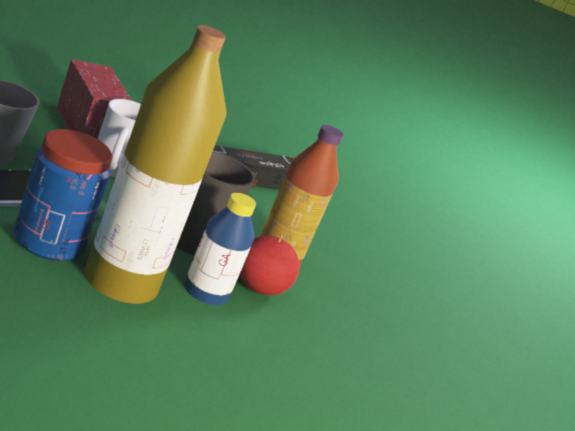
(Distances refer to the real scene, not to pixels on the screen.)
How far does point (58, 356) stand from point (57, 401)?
6.8 centimetres

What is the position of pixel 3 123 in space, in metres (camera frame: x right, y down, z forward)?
(-0.352, -0.114, 1.240)

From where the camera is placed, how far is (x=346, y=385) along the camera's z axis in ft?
3.72

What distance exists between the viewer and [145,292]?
1.12 meters

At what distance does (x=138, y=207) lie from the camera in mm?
1060

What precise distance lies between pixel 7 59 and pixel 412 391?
0.84 meters

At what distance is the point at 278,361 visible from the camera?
1.12m

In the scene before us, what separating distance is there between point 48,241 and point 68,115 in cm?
37.9

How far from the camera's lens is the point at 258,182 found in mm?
1509

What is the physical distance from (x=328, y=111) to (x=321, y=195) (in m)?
0.69

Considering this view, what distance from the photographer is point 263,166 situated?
1497 millimetres

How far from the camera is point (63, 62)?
165.5 centimetres

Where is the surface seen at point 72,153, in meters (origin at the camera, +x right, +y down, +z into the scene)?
(-0.232, -0.067, 1.083)

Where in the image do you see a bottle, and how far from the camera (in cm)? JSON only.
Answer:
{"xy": [305, 192], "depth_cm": 126.7}

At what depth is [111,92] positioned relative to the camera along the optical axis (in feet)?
4.61

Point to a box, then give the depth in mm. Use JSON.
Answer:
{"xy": [88, 96], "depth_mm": 1384}

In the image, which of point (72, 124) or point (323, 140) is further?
point (72, 124)
